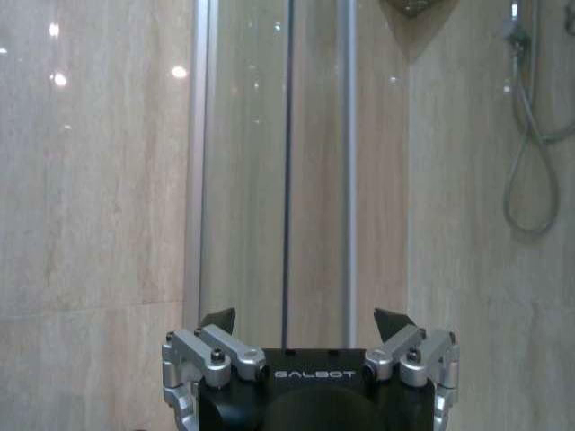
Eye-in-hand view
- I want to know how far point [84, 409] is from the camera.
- 58.9 centimeters.
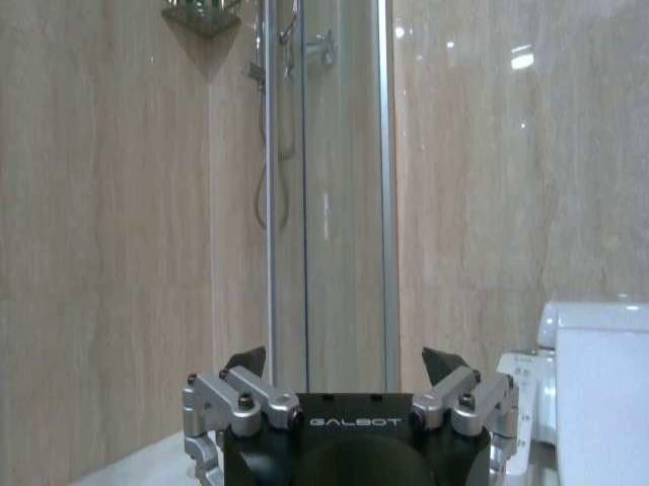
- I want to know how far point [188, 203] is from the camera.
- 138.9 centimeters.
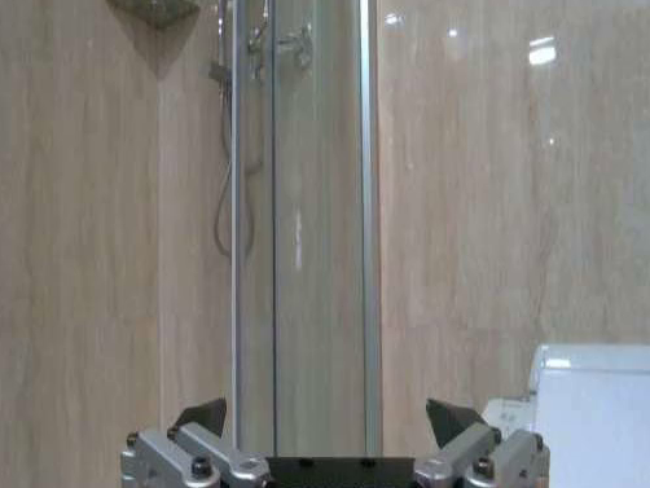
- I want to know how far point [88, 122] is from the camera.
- 135.0 centimeters.
